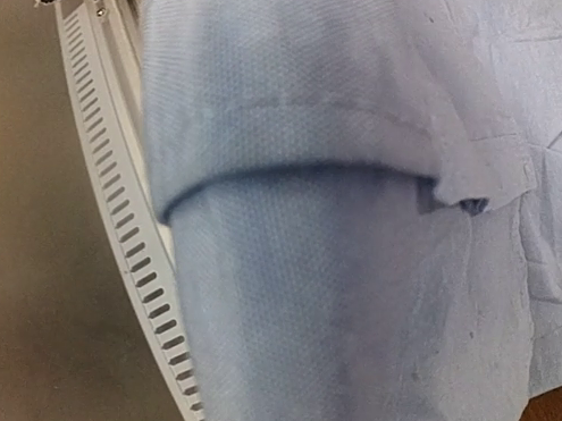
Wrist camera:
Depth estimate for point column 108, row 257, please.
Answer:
Around 251 millimeters.
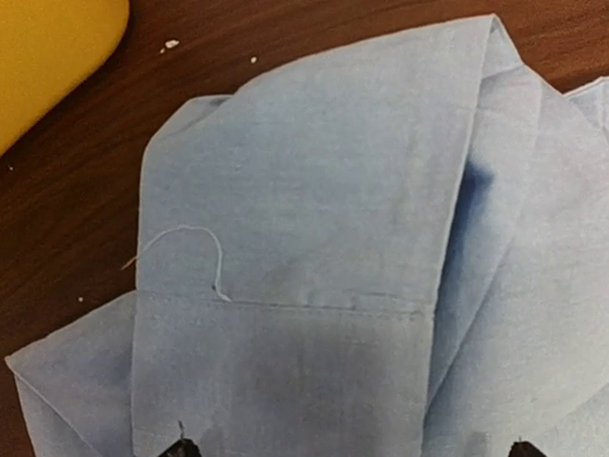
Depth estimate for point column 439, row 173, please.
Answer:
Around 119 millimeters.
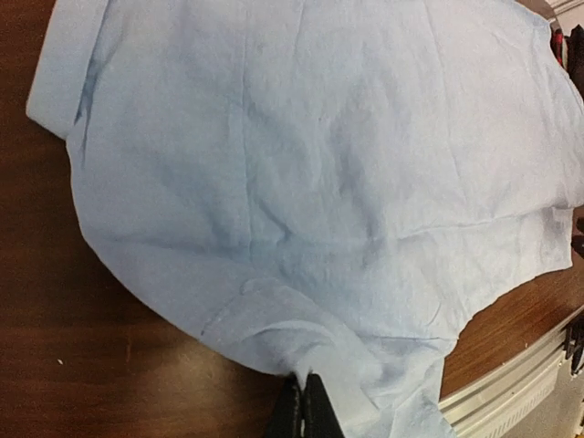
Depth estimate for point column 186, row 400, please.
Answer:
Around 169 millimeters.
